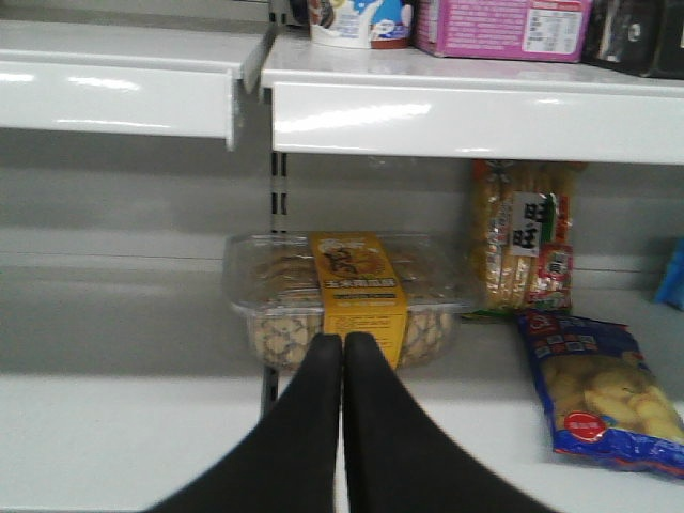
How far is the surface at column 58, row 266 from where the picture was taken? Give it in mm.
647
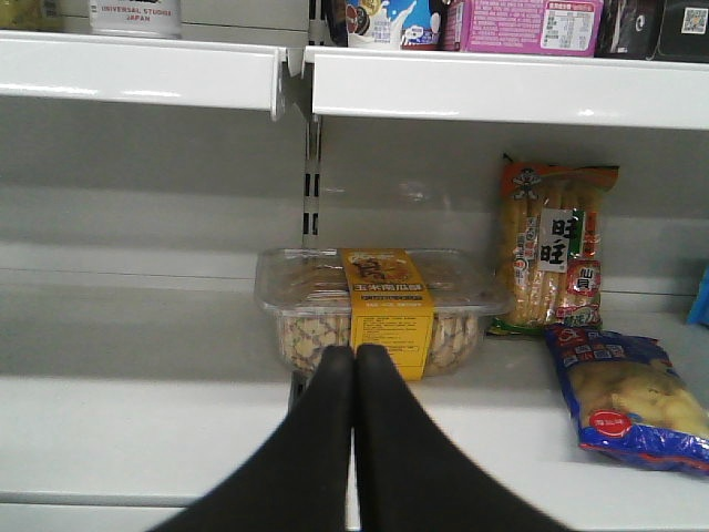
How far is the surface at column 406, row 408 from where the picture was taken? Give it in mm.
89
